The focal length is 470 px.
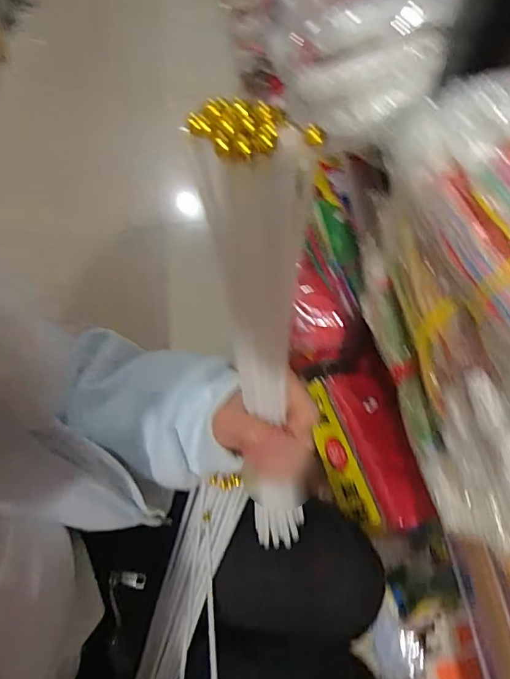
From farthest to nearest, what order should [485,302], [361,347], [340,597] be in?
[361,347] → [340,597] → [485,302]

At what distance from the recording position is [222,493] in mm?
528

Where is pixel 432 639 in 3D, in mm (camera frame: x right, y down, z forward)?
(221, 372, 607)

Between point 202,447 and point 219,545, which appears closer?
point 202,447

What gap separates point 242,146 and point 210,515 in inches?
17.16

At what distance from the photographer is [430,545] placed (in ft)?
2.083

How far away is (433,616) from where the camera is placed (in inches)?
24.21

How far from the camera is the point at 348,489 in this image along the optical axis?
69.0 cm

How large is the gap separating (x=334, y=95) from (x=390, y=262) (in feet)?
0.465

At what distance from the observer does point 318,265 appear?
32.79 inches

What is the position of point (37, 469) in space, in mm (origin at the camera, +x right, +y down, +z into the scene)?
(-111, 66, 248)

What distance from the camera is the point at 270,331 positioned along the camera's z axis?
0.282 meters

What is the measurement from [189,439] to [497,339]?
0.739 ft

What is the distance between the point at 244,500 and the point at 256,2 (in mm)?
1041

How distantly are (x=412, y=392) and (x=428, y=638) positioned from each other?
1.339 feet

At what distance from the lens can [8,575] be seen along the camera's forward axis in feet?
0.900

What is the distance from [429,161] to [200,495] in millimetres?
401

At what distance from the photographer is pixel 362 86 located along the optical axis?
33.6cm

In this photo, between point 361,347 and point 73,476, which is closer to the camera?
point 73,476

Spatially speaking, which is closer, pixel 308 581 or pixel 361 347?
pixel 308 581

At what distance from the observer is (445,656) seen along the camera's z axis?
59.0 centimetres

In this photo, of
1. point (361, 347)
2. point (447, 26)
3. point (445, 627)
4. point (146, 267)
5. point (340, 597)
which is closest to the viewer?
point (447, 26)

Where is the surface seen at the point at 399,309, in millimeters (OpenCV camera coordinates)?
(123, -26, 397)
